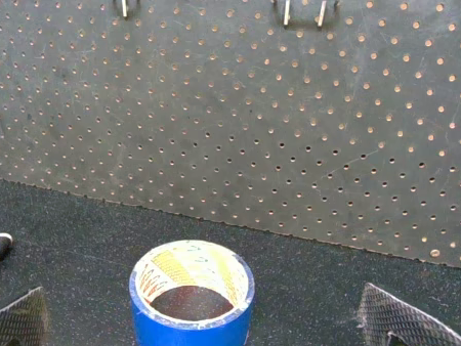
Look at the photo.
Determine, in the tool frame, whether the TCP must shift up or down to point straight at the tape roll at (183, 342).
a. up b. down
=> b
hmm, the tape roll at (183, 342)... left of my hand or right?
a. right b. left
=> b
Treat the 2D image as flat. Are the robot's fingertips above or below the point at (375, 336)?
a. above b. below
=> a
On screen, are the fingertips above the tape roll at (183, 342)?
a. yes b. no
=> a
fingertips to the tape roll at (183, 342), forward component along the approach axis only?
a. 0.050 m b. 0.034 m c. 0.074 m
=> c
